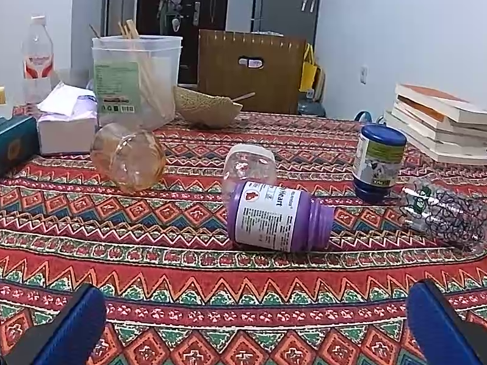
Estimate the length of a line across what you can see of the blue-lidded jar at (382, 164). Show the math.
Actual size: about 6.0 cm
Edge pixels: (355, 158), (399, 169)
Size in the image = sqrt((399 - 355)^2 + (169 - 158)^2) = 45 px
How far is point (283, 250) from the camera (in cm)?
35.8
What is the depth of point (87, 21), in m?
2.778
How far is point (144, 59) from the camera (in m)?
0.654
